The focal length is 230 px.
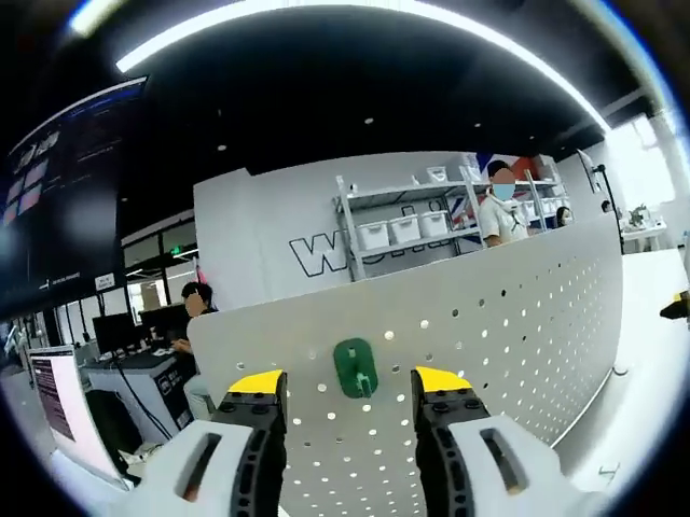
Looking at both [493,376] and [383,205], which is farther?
[383,205]

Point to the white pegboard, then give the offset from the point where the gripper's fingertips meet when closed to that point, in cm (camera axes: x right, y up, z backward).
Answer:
(518, 323), offset (15.2, -0.1, -2.9)

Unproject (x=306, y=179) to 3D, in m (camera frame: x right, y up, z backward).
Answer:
(-0.501, 1.073, -2.680)

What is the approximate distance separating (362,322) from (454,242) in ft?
10.069

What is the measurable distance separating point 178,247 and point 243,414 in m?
3.853

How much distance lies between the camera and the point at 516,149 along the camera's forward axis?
2.900 metres

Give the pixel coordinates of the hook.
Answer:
(355, 367)

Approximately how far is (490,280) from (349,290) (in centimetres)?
10.9

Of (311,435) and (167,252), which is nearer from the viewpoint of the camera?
(311,435)

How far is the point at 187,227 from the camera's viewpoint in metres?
2.904

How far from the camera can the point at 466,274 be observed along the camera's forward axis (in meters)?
0.149

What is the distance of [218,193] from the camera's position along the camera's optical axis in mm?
2374

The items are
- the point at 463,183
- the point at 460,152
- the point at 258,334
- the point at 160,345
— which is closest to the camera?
the point at 258,334

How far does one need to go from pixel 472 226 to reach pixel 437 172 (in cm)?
77.0

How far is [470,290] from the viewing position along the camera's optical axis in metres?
0.149

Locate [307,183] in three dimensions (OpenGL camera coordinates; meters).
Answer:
(-0.484, 1.013, -2.677)

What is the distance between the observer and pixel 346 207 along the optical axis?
201.7 cm

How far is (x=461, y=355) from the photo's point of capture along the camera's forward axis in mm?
147

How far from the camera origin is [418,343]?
144mm
